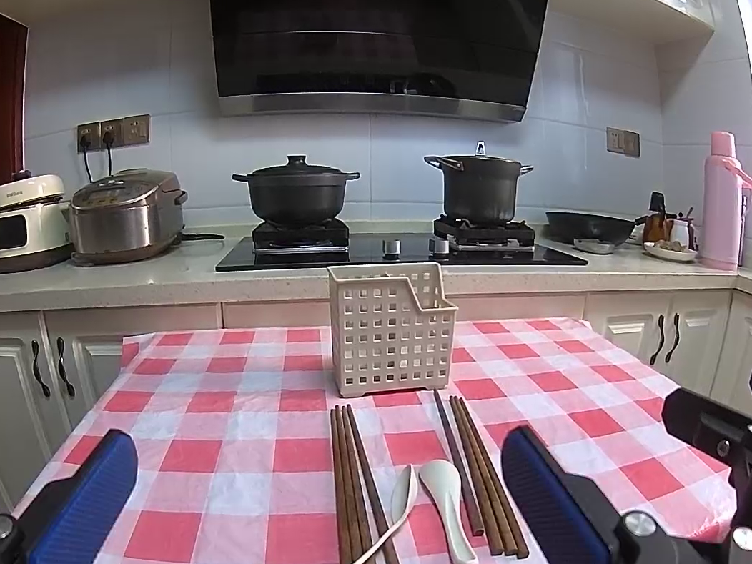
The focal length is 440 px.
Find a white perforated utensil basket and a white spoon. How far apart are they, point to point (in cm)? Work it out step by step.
White perforated utensil basket: pixel (391, 314), depth ≈ 50.4 cm
White spoon: pixel (438, 476), depth ≈ 35.9 cm
Gap in the image plane ≈ 14.2 cm
Depth gap = 50.4 - 35.9 = 14.5 cm
Straight-line distance = √(gap in the image plane² + depth gap²) = √(14.2² + 14.5²) = 20.3 cm
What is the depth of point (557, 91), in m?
1.226
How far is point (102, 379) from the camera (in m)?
0.814
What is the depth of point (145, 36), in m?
1.115
